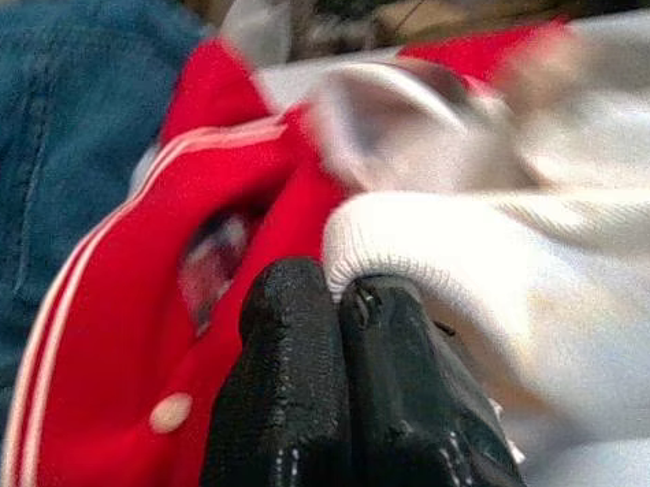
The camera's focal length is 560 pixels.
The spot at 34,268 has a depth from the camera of 20.6cm.
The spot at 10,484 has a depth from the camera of 14.1cm.
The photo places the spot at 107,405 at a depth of 16.0cm.
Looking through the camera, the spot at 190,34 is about 31.7cm away.
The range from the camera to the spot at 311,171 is 22.7cm.
